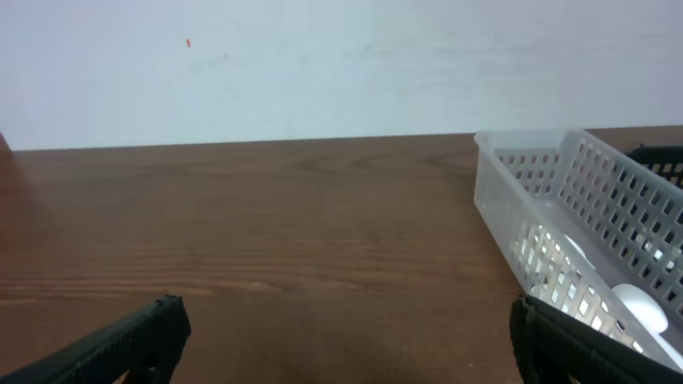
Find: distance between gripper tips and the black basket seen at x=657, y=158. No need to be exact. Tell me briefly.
Around 42 cm, I'd say.
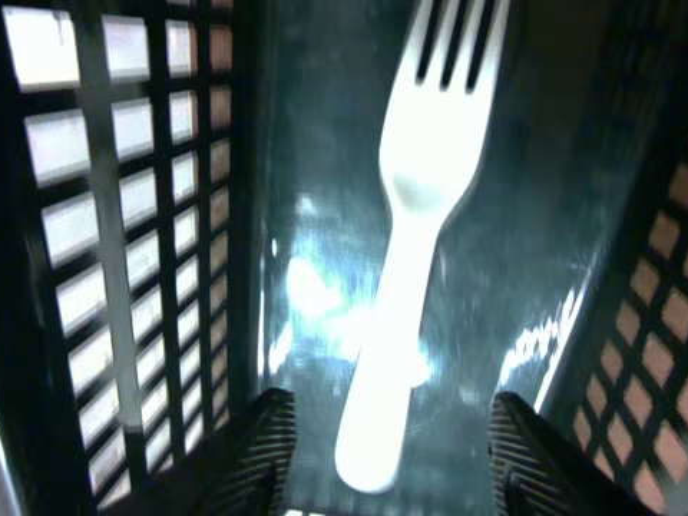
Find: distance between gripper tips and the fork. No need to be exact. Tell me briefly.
Around 8 cm, I'd say.
